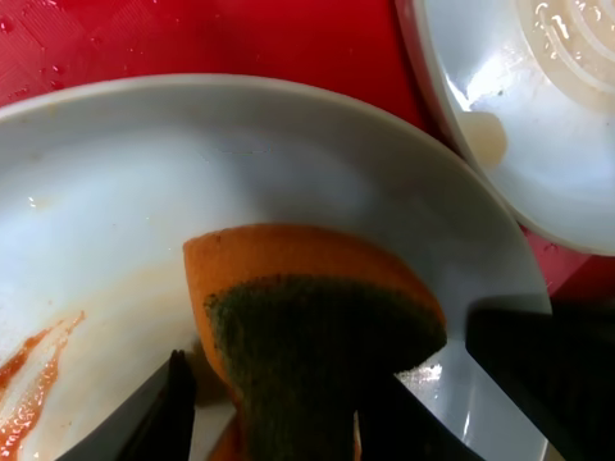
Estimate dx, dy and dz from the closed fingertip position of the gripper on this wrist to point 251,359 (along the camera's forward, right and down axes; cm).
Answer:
(-2.2, -0.1, -1.1)

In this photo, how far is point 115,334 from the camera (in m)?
0.088

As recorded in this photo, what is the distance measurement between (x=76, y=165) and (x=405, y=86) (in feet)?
0.249

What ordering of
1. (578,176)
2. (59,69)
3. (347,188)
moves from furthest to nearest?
(578,176), (347,188), (59,69)

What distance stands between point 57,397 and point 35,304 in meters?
0.023

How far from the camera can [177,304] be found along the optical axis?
0.090 metres

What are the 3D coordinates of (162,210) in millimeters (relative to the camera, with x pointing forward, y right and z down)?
(83, -30, -4)

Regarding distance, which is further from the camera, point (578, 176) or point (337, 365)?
point (578, 176)

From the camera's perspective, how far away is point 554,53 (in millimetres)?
111

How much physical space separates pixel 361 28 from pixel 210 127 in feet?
0.144

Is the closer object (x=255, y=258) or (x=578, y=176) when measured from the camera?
(x=255, y=258)

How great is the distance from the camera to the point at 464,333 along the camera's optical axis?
118mm

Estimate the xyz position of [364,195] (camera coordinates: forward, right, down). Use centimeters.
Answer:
(9.8, 1.3, -0.8)

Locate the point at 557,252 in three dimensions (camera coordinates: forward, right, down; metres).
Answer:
(0.137, 0.079, 0.007)

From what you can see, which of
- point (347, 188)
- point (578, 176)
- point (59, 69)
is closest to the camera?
point (59, 69)

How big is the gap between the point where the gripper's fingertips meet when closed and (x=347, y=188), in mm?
47

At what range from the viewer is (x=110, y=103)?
0.068m

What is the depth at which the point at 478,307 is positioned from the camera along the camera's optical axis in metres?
0.113

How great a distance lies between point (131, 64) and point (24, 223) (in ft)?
0.122

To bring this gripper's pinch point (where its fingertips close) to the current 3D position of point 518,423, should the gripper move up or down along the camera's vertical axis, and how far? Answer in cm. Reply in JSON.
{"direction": "down", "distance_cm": 2.0}

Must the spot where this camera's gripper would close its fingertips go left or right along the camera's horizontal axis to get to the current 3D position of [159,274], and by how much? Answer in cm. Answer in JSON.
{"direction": "left", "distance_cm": 2.3}

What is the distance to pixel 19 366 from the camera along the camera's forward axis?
82 millimetres

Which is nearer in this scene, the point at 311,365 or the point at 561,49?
the point at 311,365

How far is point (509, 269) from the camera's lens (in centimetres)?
10.8

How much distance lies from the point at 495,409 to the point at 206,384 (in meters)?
0.083

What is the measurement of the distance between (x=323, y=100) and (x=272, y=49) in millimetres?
19

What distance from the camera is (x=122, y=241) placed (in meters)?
0.083
